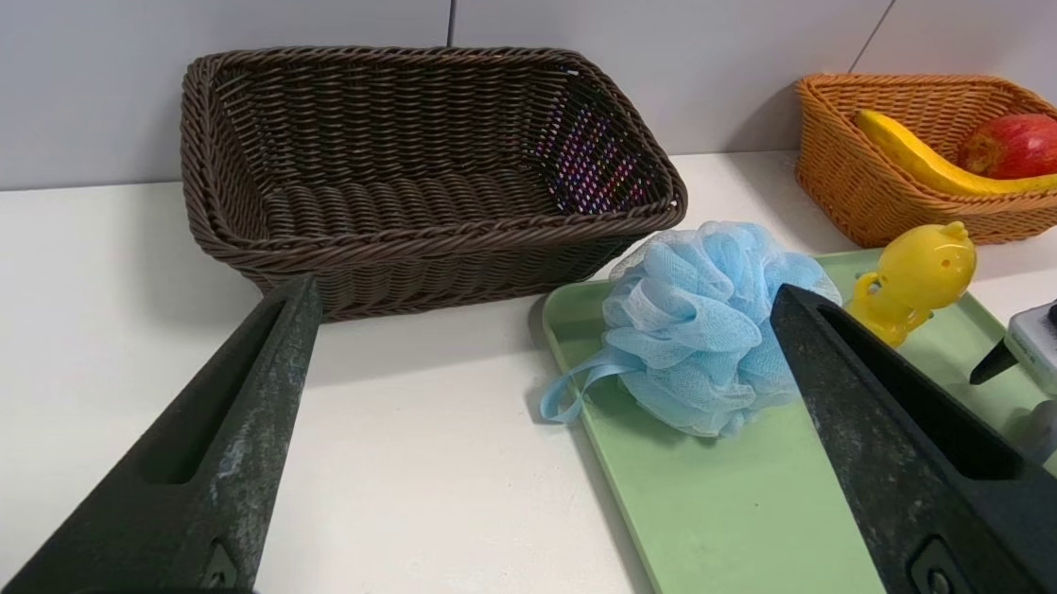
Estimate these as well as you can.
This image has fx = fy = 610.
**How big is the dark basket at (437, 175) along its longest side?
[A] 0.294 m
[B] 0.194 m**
A

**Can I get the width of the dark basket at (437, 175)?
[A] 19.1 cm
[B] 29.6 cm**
A

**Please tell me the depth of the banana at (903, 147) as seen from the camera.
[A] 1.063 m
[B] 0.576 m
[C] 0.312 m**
B

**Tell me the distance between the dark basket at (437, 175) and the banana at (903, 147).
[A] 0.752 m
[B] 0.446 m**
B

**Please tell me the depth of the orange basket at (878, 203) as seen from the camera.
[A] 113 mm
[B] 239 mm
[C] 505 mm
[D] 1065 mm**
C

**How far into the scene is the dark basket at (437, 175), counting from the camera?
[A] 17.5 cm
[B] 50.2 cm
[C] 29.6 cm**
B

